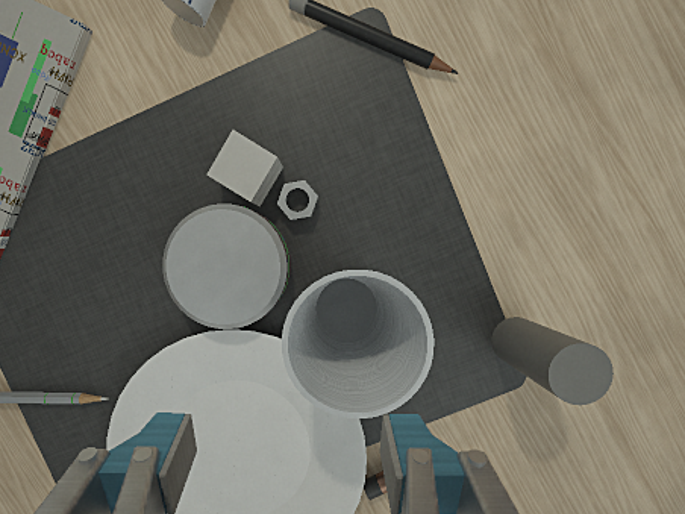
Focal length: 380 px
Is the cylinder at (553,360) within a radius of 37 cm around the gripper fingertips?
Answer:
Yep.
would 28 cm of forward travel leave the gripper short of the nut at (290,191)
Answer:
Nope.
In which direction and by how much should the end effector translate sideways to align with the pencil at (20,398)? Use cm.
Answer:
21.9 cm left.
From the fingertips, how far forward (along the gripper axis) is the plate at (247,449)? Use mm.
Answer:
124 mm.
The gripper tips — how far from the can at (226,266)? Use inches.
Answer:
5.9 in.
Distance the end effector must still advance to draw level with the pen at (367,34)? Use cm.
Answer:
21.4 cm.
